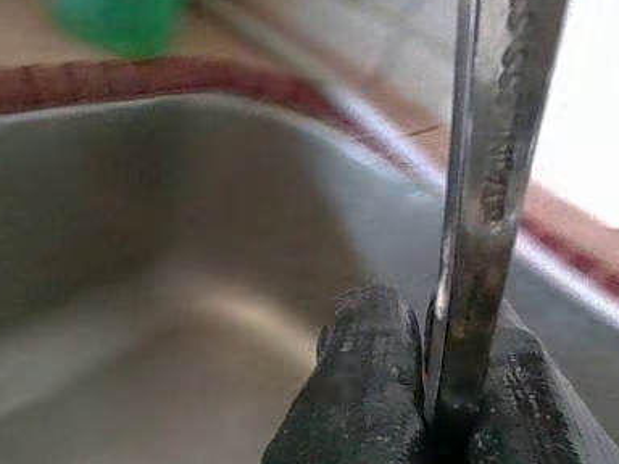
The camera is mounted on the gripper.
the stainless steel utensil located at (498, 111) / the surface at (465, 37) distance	0.7 centimetres
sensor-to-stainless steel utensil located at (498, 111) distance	5.7 centimetres
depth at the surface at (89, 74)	30.4 centimetres
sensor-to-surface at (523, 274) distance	32.4 centimetres
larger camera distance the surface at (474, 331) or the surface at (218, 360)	the surface at (218, 360)
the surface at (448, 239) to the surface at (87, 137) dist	27.4 centimetres
